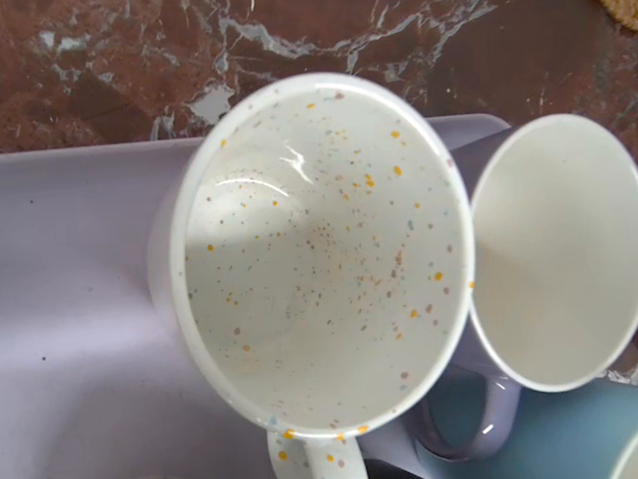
estimated depth of the spot at (297, 454) (metres)	0.134
sensor-to-spot at (400, 206) distance (metres)	0.157
the spot at (582, 466)/the spot at (202, 283) closer to camera	spot at (582, 466)
distance the spot at (202, 283) to the spot at (168, 64) (metres)	0.091
the spot at (168, 64) distance from viewpoint (metres)	0.199
measured distance the spot at (256, 44) to the spot at (297, 454) (metres)	0.171
depth to the spot at (256, 44) (metres)	0.218
line length the spot at (582, 466) to the spot at (177, 261) (metres)	0.146
